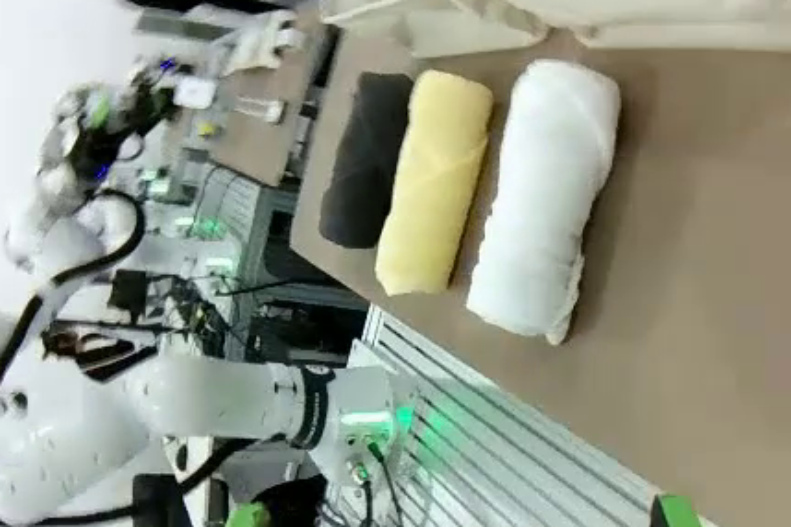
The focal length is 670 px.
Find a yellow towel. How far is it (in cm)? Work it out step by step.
Location: (443, 148)
Edges: (411, 292), (457, 78)
Apparent span = √((457 - 411)² + (292 - 78)²) = 219 px
Actual span ≈ 21.3 cm
Depth = focal length × actual span / apparent span = 670 × 21.3 / 219 = 65.2 cm
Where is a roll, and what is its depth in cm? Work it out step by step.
Location: (563, 122)
Edges: (517, 332), (576, 65)
Apparent span = √((576 - 517)² + (332 - 65)²) = 273 px
Actual span ≈ 20.6 cm
Depth = focal length × actual span / apparent span = 670 × 20.6 / 273 = 50.6 cm
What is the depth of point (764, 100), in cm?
39.5
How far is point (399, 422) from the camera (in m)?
0.981
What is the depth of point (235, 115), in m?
2.244
